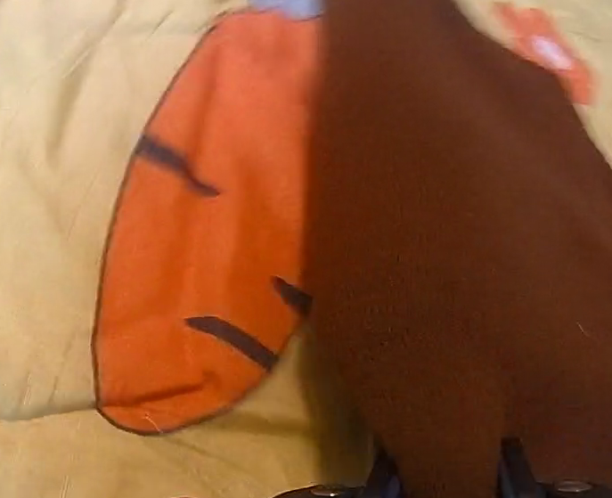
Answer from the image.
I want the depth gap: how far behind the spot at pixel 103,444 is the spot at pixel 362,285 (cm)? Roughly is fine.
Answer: 3 cm.
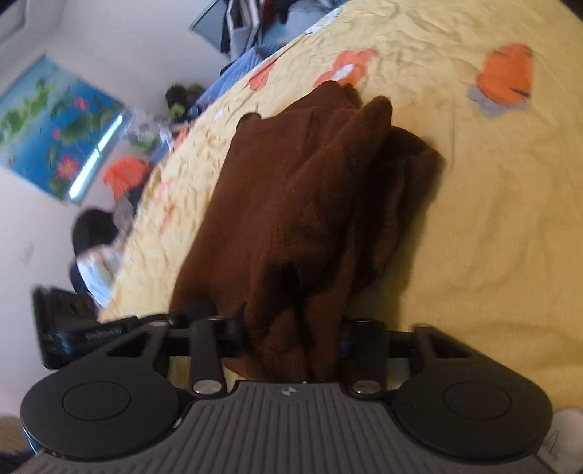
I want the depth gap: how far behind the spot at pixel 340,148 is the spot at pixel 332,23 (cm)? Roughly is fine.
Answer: 29 cm.
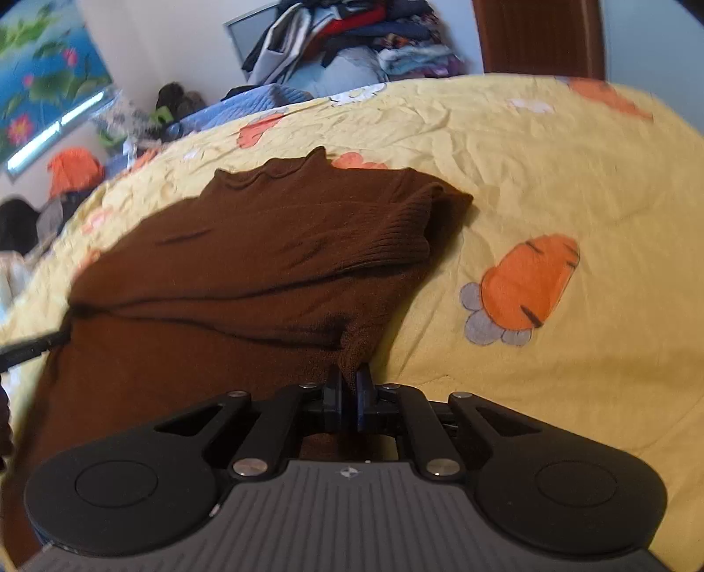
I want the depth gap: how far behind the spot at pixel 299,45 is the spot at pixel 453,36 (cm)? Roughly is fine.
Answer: 23 cm.
